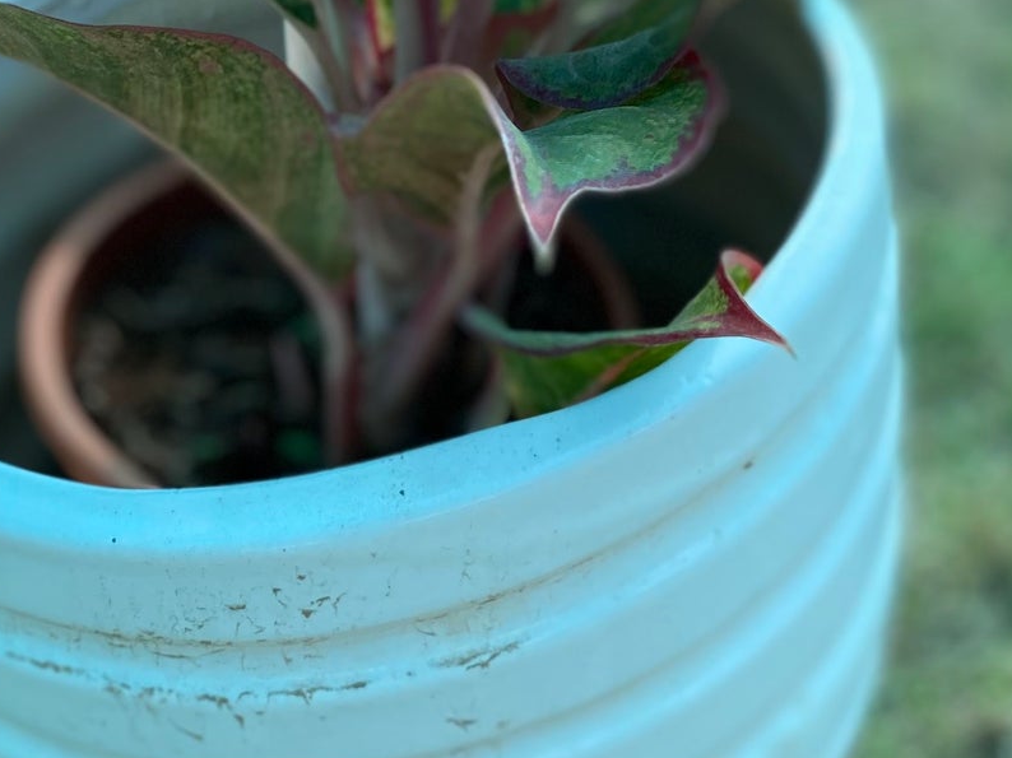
Which one's nearer, the terracotta pot at (107, 252) or the white ceramic pot at (377, 613)?
The white ceramic pot.
What's the camera's distance to the pot rim at (283, 498)? (Unit: m)
Roughly 0.688 m.
how far is the white ceramic pot at (377, 613) from the pot rim at (283, 498) in real life
(Unit: m)
Roughly 0.035 m.
Of the spot at pixel (945, 452) and the spot at pixel (575, 677), which has the smaller depth?
The spot at pixel (575, 677).
